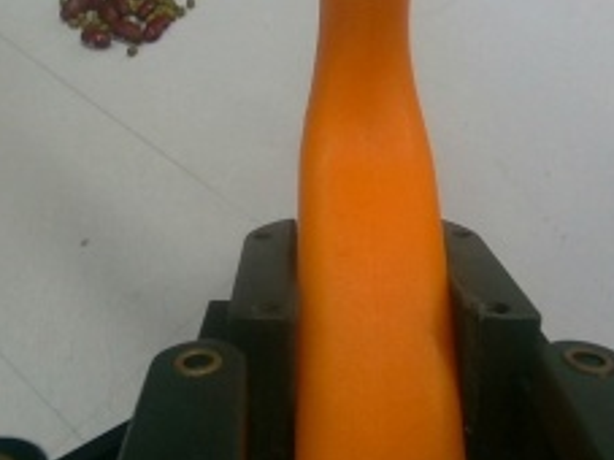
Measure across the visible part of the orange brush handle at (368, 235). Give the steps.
True size ≈ 2.2 cm
Endpoints: (299, 238), (442, 233)
Size in the image = √((442 − 299)² + (238 − 233)²) = 143 px
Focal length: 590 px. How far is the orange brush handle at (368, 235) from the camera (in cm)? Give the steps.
Distance = focal length × true size / size in the image = 590 × 2.2 / 143 = 9.1 cm
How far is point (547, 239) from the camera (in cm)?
22.0
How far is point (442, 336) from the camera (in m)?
0.082
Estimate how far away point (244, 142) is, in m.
0.240
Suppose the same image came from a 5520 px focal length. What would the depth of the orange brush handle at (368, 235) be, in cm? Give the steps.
Distance = focal length × true size / size in the image = 5520 × 2.2 / 143 = 84.9 cm
